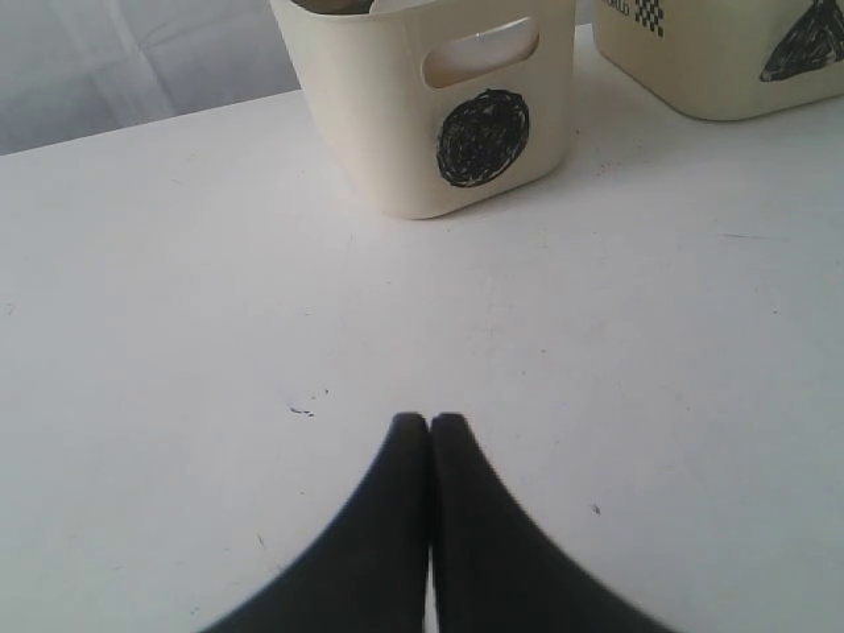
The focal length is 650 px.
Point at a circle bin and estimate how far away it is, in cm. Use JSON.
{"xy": [435, 137], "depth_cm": 40.7}
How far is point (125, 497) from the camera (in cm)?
30.5
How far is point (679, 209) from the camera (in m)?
0.41
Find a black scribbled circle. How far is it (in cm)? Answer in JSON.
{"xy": [484, 135], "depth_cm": 42.0}
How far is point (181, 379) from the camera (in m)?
0.36
